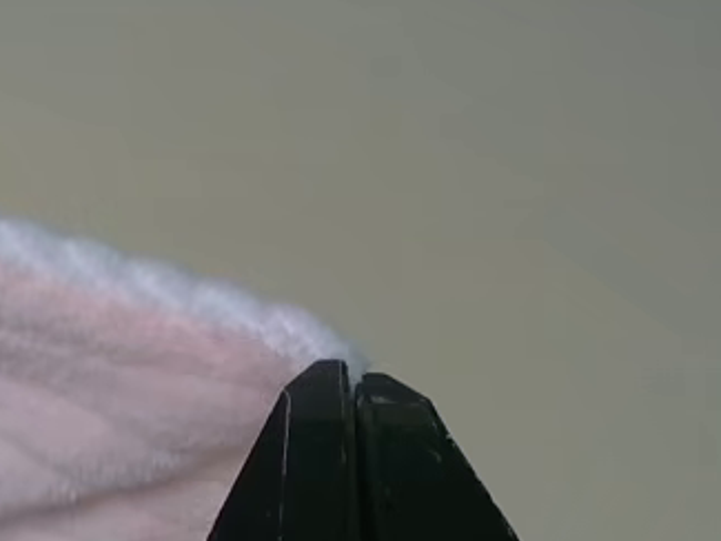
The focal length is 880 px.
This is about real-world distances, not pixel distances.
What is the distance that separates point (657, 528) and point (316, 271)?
14.6 cm

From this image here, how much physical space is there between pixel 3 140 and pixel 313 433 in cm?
28.5

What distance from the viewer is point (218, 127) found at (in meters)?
0.377

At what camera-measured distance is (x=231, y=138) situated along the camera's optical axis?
1.227ft

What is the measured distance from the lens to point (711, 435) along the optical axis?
326 mm

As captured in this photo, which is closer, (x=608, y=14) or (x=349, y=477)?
(x=349, y=477)

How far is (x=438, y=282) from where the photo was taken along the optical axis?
1.131 ft

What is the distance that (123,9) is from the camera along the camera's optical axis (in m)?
0.421

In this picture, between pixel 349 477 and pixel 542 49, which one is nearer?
pixel 349 477

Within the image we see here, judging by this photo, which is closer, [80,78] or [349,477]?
[349,477]

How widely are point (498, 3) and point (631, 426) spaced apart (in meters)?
0.275

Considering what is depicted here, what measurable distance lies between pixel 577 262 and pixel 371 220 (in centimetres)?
8.7

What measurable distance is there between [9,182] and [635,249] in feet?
0.850

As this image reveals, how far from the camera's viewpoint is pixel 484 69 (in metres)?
0.455

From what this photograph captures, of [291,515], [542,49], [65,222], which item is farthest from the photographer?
[542,49]

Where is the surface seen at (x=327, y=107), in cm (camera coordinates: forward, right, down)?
(40.4, -1.6, -7.4)

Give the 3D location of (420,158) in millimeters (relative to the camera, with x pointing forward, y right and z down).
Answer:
(395, 25, -49)

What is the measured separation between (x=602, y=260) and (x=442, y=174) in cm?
7.6

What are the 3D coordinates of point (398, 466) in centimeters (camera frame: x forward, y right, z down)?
(9.6, 0.4, 2.1)

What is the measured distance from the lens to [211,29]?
0.426 m

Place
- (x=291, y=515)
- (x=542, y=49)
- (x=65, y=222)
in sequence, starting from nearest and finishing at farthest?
(x=291, y=515), (x=65, y=222), (x=542, y=49)

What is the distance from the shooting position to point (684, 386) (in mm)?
339

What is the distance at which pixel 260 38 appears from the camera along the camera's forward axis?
429mm
